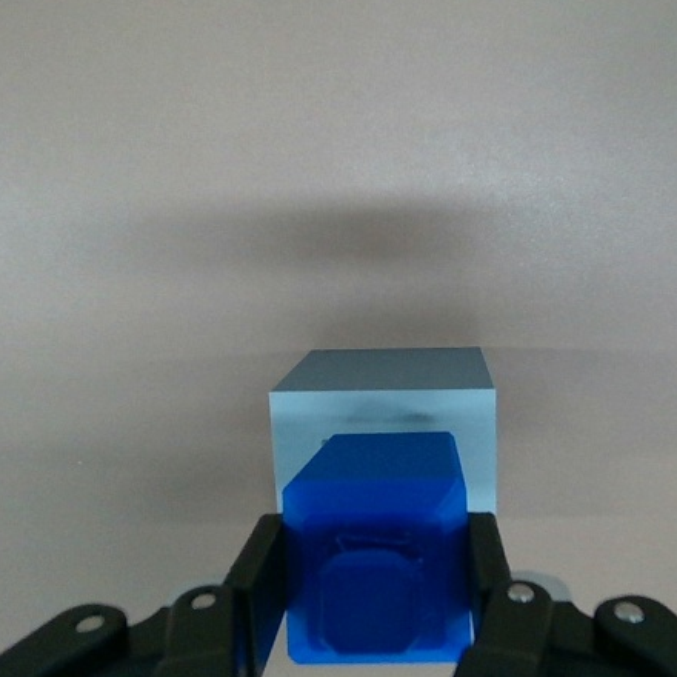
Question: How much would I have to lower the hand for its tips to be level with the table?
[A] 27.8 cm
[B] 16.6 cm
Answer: B

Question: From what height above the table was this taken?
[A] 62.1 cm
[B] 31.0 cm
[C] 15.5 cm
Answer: B

